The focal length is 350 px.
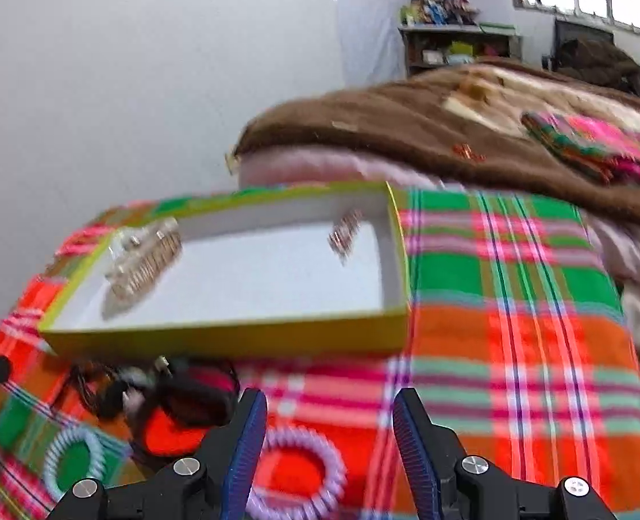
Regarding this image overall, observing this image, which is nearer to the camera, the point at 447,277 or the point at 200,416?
the point at 200,416

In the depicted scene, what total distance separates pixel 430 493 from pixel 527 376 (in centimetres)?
12.4

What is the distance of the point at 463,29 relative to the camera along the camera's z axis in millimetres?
1667

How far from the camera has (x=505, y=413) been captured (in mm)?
143

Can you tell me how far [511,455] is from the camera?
12.5 cm

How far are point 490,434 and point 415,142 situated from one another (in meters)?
0.43

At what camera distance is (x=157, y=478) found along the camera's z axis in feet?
0.21

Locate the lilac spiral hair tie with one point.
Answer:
(297, 478)

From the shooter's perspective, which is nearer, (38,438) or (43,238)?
(38,438)

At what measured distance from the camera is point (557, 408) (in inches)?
5.38

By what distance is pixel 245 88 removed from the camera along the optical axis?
1223 millimetres

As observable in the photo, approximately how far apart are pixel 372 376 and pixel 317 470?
58mm

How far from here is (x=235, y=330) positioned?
0.603ft

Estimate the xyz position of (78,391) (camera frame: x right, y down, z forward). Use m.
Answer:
(-0.173, 0.086, 0.196)

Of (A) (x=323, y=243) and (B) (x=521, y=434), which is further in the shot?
(A) (x=323, y=243)

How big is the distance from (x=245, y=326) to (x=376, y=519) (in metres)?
0.12

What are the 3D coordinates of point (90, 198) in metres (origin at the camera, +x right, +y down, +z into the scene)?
(-0.675, -0.205, 0.881)

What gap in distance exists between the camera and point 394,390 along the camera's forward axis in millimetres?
168
